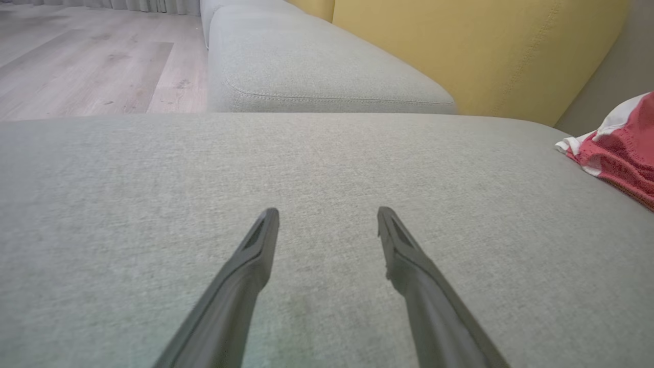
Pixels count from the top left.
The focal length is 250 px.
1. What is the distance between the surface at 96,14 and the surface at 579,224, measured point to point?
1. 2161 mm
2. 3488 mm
2
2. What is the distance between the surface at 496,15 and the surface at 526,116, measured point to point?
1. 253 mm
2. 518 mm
1
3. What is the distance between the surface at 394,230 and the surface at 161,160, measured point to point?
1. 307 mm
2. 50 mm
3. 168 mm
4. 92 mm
3
